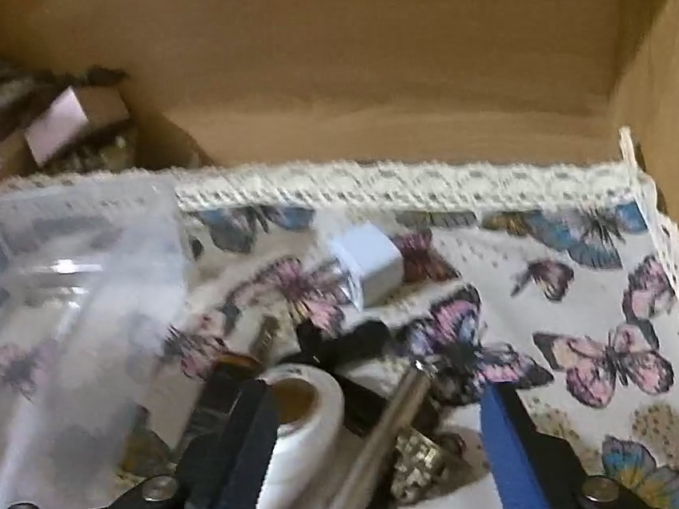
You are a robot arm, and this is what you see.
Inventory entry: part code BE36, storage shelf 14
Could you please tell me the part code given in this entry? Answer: BE36
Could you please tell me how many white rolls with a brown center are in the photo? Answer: Just one
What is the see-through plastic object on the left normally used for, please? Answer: Holding or storing things
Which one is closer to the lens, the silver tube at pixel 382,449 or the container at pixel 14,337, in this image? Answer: the silver tube
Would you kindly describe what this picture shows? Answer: A gripper reaches toward a white roll, a metallic rod and other small items lying on butterfly-patterned fabric edged with lace, with a clear plastic container to the left.
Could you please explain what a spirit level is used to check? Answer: A spirit level is used to check whether a surface is perfectly horizontal or vertical.
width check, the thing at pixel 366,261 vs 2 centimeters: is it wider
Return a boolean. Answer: true
